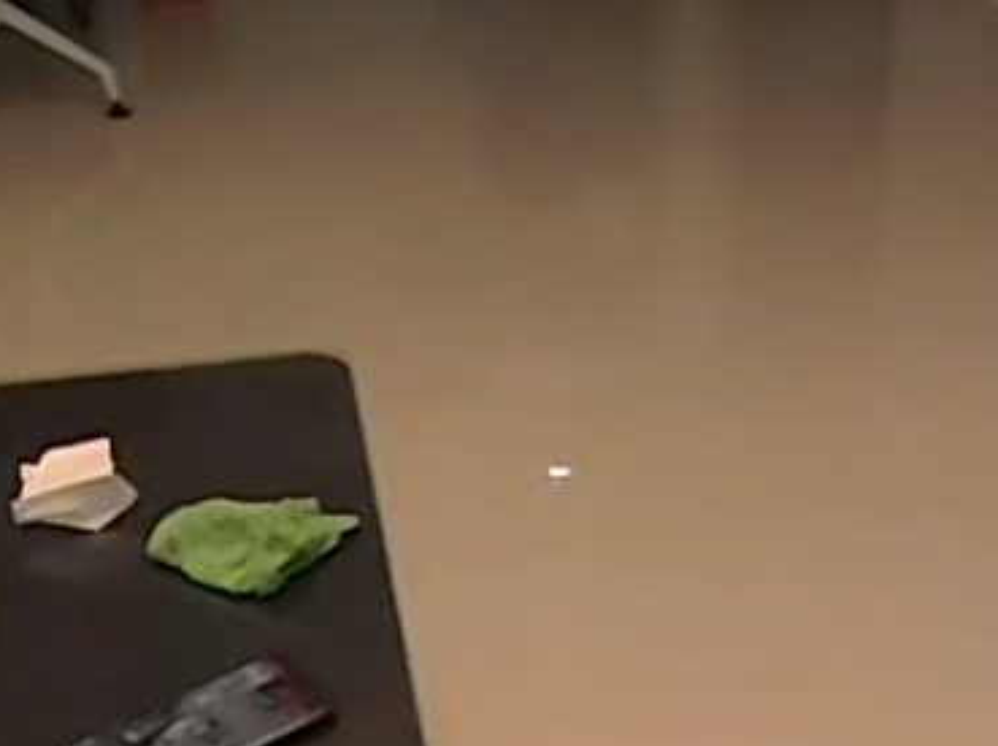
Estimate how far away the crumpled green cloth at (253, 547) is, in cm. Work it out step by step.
Endpoints: (151, 530), (355, 530)
Physical size: about 14.3 cm
Apparent size = 355 - 151 = 204 px
Focal length: about 1510 px
Depth = focal length * physical size / apparent size = 1510 * 14.3 / 204 = 105.8 cm
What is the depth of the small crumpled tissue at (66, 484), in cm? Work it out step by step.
Endpoints: (12, 500), (136, 500)
Physical size: about 9.6 cm
Apparent size = 136 - 12 = 124 px
Depth = focal length * physical size / apparent size = 1510 * 9.6 / 124 = 116.9 cm
